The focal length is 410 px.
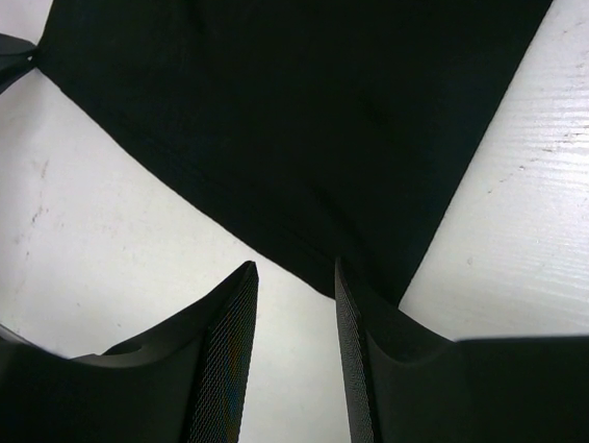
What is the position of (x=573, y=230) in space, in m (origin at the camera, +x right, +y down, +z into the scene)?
(0.116, 0.004, 0.164)

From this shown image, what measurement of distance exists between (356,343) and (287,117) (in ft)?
0.588

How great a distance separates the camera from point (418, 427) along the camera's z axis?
5.1 cm

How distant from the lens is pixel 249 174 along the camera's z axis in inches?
10.17

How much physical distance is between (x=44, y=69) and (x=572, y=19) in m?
0.439

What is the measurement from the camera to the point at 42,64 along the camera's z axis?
0.406 meters

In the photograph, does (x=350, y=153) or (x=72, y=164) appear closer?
(x=350, y=153)

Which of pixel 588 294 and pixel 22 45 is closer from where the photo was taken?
pixel 588 294

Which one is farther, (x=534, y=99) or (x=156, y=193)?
(x=156, y=193)

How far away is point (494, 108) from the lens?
18.2cm

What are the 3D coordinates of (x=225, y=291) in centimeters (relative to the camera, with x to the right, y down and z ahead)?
(-1.9, 1.9, 11.4)

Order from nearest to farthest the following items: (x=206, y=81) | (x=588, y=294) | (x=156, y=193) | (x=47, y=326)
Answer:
(x=588, y=294)
(x=206, y=81)
(x=156, y=193)
(x=47, y=326)

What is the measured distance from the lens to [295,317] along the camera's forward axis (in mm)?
237

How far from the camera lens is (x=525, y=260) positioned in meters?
0.173

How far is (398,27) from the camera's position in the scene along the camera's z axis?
207 millimetres

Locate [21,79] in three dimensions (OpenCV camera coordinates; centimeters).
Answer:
(-28.7, -14.9, 43.3)

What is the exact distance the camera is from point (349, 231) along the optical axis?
21.9cm

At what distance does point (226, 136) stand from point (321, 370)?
156mm

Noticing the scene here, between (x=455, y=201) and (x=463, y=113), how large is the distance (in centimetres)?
4.2

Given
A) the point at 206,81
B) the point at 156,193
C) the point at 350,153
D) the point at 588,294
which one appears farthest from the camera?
the point at 156,193

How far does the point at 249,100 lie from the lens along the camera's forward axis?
0.851ft

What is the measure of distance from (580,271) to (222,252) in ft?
0.642

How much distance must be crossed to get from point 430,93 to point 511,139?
45 millimetres
